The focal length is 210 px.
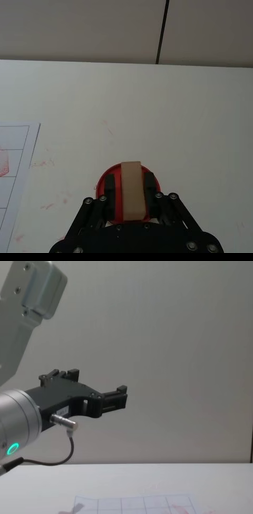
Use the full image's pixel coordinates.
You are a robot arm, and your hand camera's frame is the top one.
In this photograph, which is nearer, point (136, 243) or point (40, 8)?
point (136, 243)

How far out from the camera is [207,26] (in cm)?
32.8

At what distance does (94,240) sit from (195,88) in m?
0.28

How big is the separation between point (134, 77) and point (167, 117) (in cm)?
9.3

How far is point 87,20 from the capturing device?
0.32m

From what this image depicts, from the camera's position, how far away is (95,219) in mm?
127

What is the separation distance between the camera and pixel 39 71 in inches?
13.08

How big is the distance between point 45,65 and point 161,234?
1.067ft

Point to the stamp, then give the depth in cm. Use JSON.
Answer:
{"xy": [132, 190], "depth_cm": 15.8}

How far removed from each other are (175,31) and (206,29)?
50 millimetres

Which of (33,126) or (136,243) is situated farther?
(33,126)

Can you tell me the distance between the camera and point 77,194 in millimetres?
224

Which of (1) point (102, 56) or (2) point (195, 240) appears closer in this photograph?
(2) point (195, 240)

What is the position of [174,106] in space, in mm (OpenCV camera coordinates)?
(70, -29, 301)

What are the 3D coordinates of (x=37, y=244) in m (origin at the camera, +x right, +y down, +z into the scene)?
(-0.085, 0.113, 0.196)

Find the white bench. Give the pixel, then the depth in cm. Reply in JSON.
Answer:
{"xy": [193, 116], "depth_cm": 29.1}

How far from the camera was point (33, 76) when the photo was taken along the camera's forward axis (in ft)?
1.07

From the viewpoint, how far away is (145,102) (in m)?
0.30

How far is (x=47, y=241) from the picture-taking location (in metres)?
0.20
